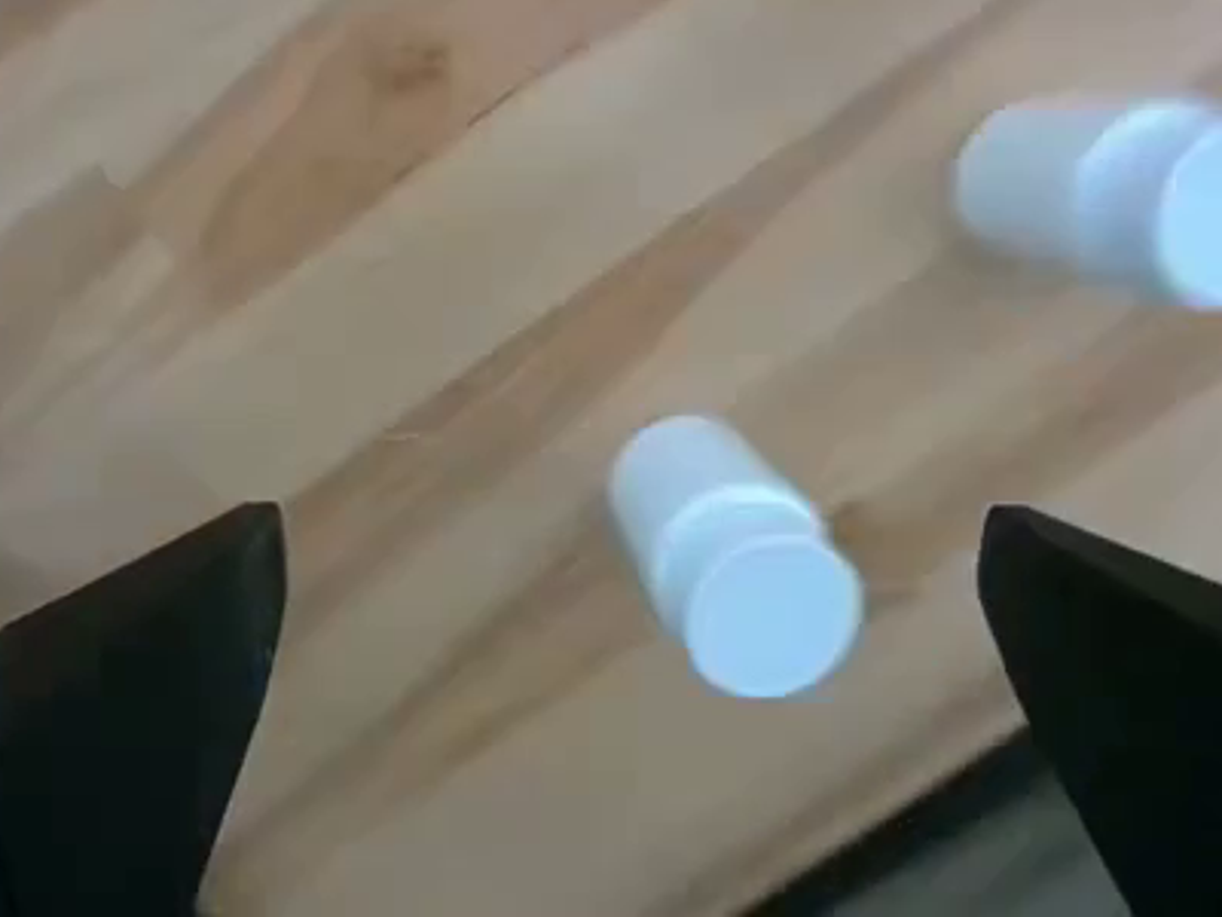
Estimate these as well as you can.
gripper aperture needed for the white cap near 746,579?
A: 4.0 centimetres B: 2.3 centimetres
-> A
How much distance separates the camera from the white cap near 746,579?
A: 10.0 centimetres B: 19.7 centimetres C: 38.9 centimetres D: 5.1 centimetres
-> B
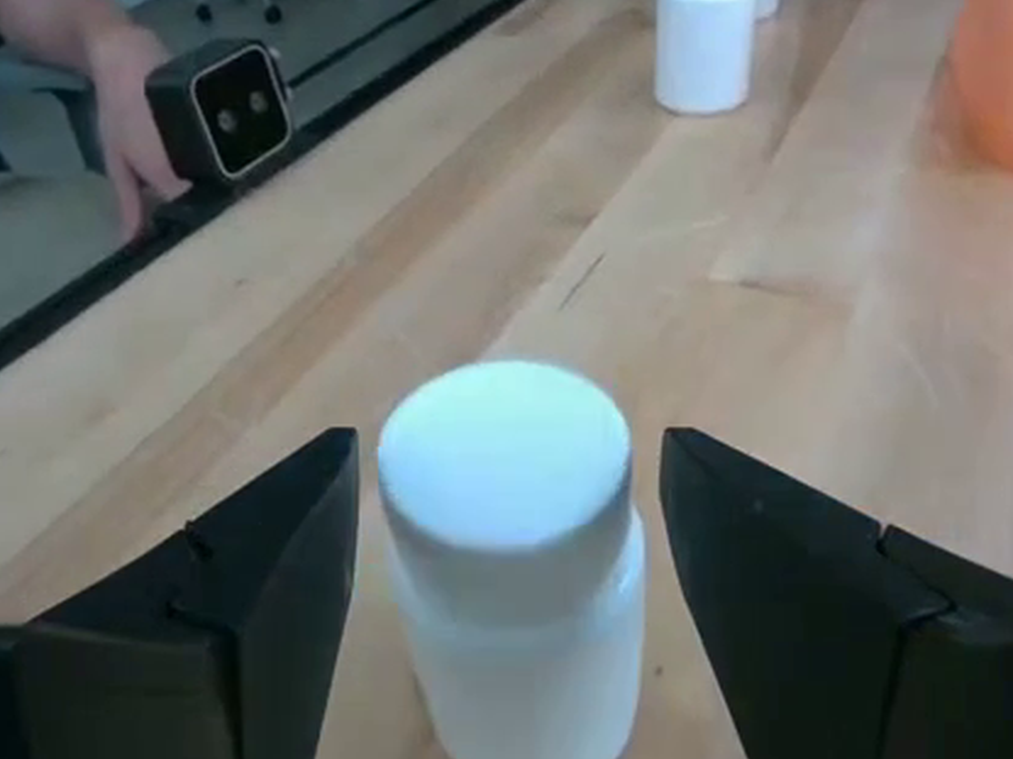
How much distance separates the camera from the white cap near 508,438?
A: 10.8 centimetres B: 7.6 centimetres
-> A
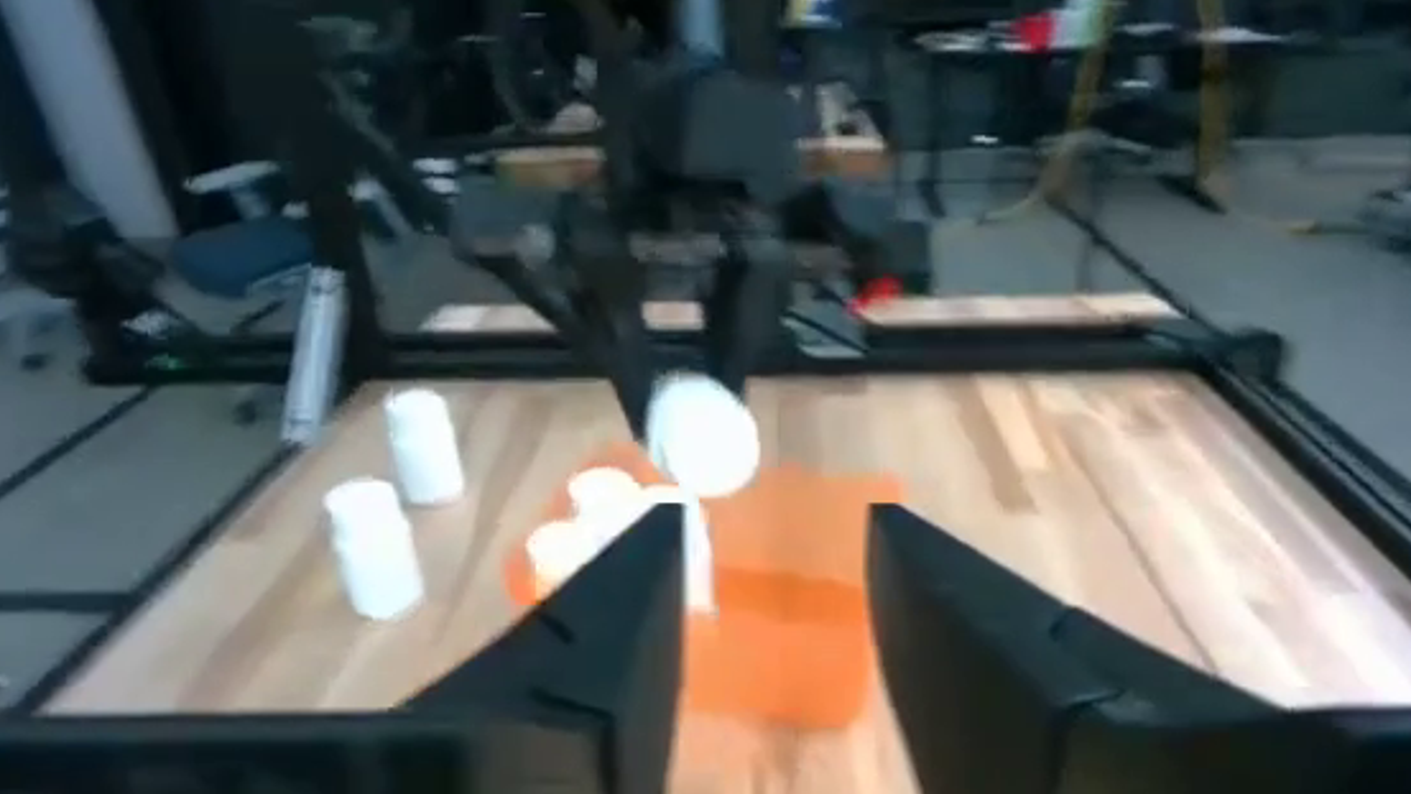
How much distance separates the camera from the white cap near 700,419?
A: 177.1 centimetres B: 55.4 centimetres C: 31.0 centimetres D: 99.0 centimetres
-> C
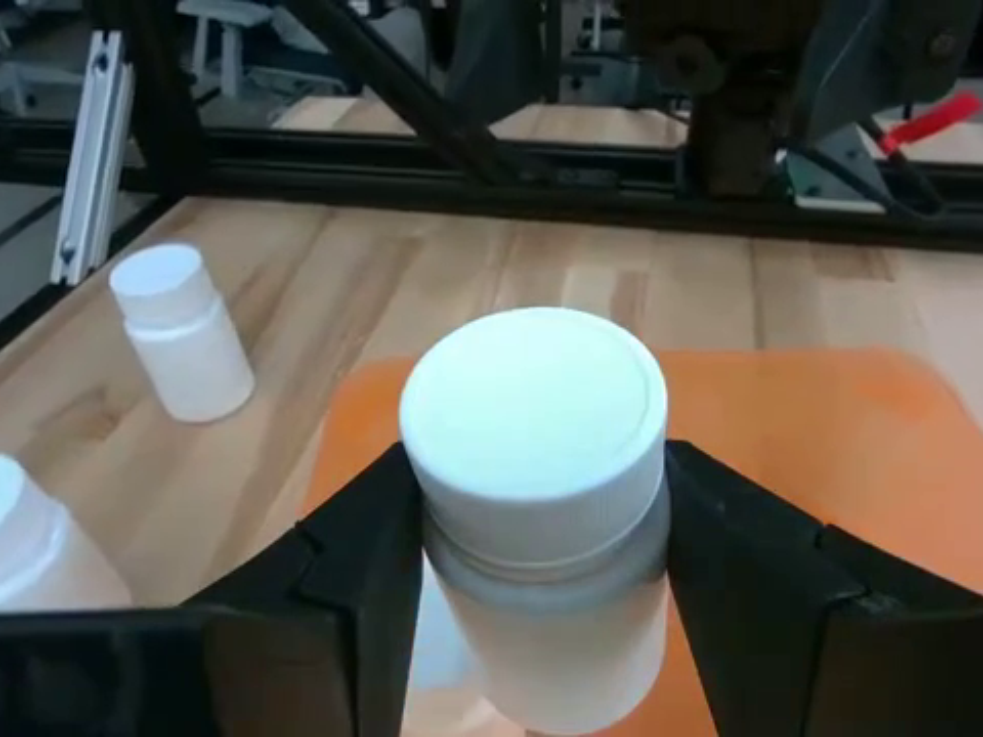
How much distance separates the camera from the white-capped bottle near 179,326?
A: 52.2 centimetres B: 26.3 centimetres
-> B
